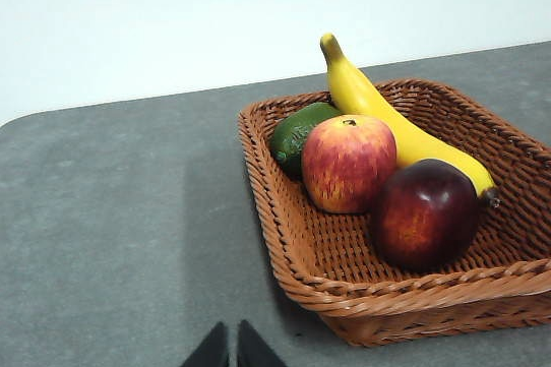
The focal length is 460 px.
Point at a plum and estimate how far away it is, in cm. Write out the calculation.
Location: (424, 213)
Opposite edges: (392, 265), (458, 170)
Apparent size = √((458 - 392)² + (265 - 170)²) = 116 px
Physical size ≈ 6.8 cm
Distance from the camera = focal length × physical size / apparent size = 460 × 6.8 / 116 = 27.0 cm
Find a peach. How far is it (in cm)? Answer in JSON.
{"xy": [348, 163], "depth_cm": 32.1}
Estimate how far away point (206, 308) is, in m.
0.302
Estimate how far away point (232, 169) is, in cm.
47.0
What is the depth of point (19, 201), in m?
0.460
